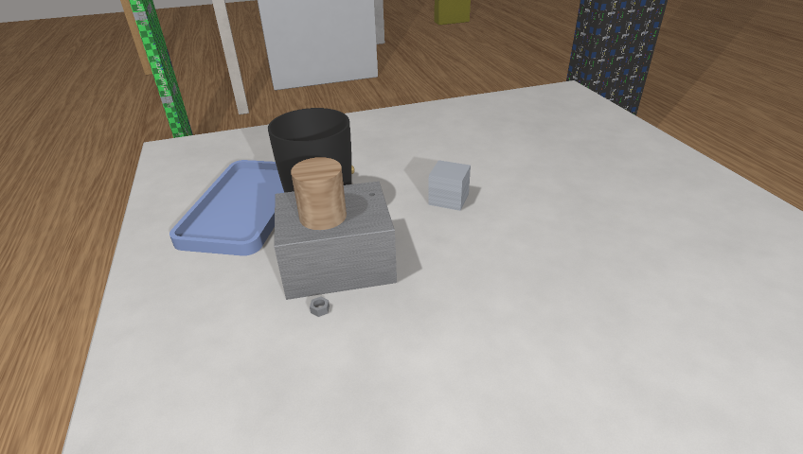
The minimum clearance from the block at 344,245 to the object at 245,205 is 0.019 m.
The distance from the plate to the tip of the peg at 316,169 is 0.041 m.
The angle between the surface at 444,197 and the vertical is 0 degrees.
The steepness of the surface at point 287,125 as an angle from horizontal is 89 degrees.
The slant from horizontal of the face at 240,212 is 0 degrees.
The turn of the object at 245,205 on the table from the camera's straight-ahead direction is 10 degrees.
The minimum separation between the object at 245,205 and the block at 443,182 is 0.136 m.
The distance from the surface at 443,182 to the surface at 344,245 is 0.139 m.
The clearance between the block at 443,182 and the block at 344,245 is 0.059 m.
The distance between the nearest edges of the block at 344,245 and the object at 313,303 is 0.009 m.
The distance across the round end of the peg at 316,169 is 0.036 m.
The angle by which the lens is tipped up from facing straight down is 54 degrees.
